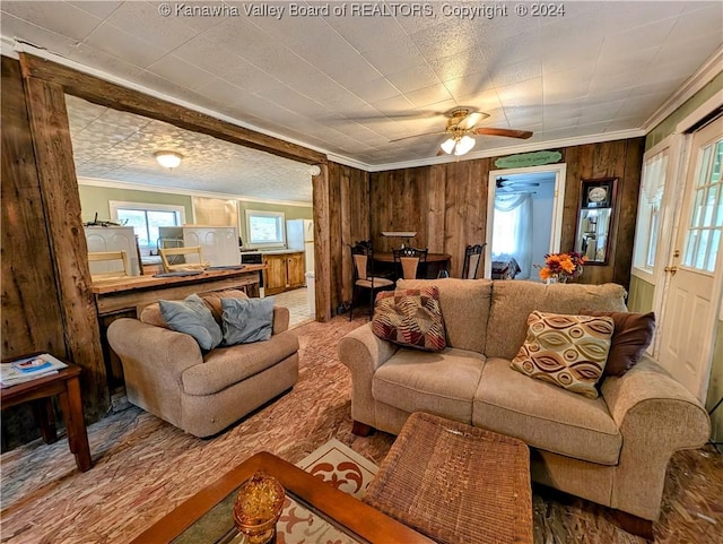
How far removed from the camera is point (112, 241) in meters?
3.10

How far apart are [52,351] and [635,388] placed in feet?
10.8

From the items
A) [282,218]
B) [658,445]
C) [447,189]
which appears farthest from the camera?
[282,218]

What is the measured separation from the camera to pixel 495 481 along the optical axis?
1.11 metres

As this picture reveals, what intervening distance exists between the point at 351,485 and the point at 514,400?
929 millimetres

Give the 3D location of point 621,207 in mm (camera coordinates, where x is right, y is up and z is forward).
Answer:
(3060, 757, 3541)

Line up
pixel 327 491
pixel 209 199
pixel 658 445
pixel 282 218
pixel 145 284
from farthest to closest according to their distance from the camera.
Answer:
pixel 282 218
pixel 209 199
pixel 145 284
pixel 658 445
pixel 327 491

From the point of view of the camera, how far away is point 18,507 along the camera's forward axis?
147 centimetres

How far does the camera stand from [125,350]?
2021mm

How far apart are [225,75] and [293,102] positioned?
606mm

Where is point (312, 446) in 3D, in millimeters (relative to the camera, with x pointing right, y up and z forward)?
(-301, -1066, 1847)

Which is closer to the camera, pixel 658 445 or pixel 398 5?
pixel 658 445

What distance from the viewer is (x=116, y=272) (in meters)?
3.03

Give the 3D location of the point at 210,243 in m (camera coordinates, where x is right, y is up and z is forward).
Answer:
(-2.14, 0.40, 4.27)

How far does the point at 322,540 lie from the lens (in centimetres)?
90

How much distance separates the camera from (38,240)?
1.89m

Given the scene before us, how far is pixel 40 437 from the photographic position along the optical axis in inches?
76.8

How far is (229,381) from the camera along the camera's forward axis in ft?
6.33

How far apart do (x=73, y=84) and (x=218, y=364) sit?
80.4 inches

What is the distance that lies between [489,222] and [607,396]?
3169 millimetres

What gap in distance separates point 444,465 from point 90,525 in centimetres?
161

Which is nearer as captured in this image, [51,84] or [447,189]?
[51,84]

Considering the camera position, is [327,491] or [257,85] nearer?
[327,491]
